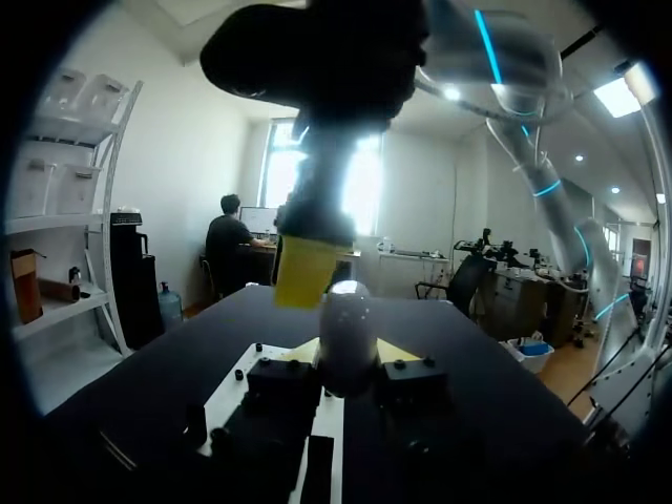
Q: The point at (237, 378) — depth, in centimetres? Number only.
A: 23
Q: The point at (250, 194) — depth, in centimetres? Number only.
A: 269
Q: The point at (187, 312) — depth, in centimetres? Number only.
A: 178
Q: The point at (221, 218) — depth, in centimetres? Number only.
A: 182
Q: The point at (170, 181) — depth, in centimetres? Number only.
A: 143
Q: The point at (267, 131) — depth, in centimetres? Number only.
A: 257
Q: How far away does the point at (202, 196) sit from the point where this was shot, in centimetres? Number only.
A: 192
